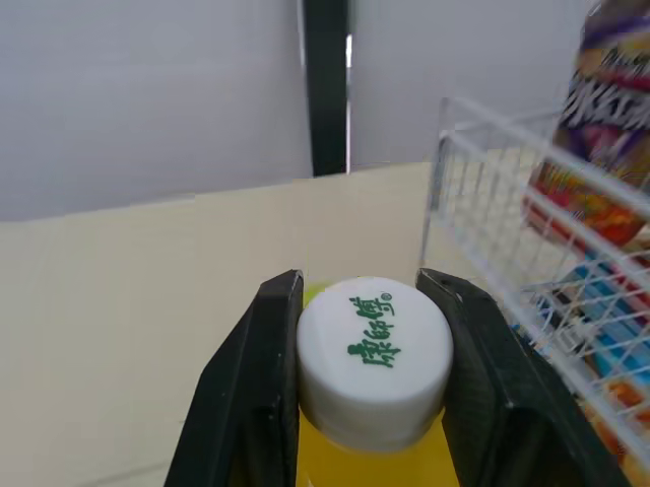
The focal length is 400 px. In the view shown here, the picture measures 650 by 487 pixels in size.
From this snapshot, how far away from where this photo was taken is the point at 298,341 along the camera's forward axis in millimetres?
76

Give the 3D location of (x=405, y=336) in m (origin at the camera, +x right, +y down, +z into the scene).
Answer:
(0.015, 0.017, 0.075)

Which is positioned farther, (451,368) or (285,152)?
(285,152)

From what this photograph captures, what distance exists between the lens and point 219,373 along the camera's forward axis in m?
0.06

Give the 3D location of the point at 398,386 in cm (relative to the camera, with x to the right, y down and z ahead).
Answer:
(1.2, 2.4, 6.7)

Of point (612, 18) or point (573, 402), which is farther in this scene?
point (612, 18)

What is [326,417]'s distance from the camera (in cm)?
7.2

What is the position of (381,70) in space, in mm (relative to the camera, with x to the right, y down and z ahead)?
(90, -295, 671)

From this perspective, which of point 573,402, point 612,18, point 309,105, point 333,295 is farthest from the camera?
point 309,105

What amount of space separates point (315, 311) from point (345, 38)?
63.9cm

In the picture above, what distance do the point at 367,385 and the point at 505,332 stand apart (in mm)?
26

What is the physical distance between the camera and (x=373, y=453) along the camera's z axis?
0.07m

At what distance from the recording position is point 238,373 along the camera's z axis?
0.204 ft

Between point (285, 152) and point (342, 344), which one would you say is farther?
point (285, 152)

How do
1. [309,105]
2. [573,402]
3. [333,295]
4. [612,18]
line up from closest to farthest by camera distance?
1. [573,402]
2. [333,295]
3. [612,18]
4. [309,105]

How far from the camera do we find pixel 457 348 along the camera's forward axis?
2.91 inches

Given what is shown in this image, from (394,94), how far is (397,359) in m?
0.70

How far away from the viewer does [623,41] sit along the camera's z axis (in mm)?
163

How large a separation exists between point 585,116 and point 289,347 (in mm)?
193

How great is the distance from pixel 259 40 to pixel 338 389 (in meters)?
0.65

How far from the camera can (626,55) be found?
0.536ft

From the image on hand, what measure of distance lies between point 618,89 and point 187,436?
0.684ft

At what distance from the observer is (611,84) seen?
0.565ft
